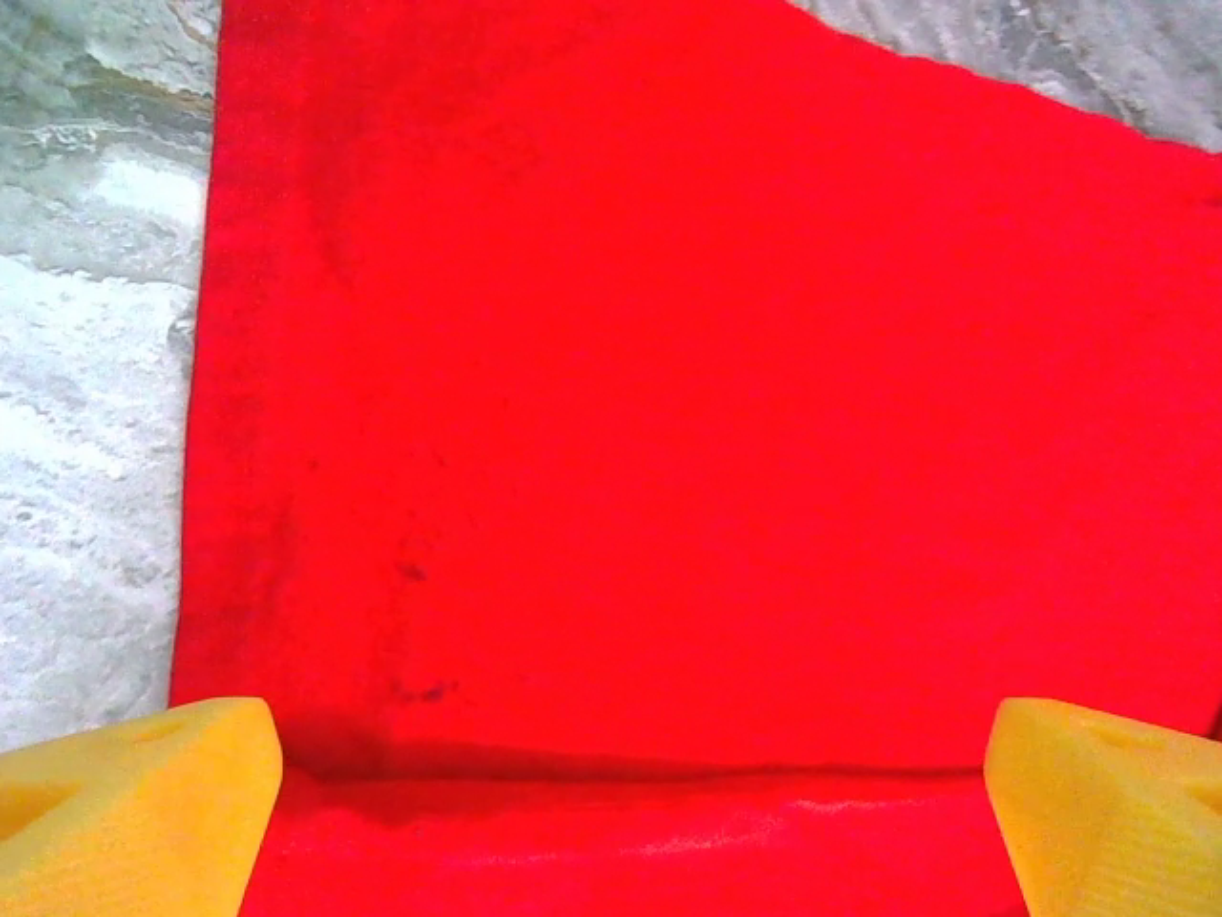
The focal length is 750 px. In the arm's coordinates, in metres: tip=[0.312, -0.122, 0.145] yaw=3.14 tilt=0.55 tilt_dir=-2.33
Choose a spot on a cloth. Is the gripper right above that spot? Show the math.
Cloth: pixel (421, 383)
Where the gripper would land: (458, 561)
Offset right in the image: about -0.009 m
Offset up in the image: about 0.049 m
Image right, in the arm's axes = (cos(yaw), sin(yaw)) = (cos(3.14), sin(3.14)) = (-1.000, 0.002)
Image up, in the arm's axes = (-sin(yaw), cos(yaw)) = (-0.002, -1.000)
Move = offset right * image right + offset up * image up = -0.009 * (-1.000, 0.002) + 0.049 * (-0.002, -1.000) = (0.009, -0.049) m
Target = tip + move = (0.312, -0.122) + (0.009, -0.049) = (0.321, -0.171) m
Length of the move = sqrt(0.009^2 + (-0.049)^2) = 0.050 m
Lined up (within 0.02 m)? 0.050 >= 0.02, so no
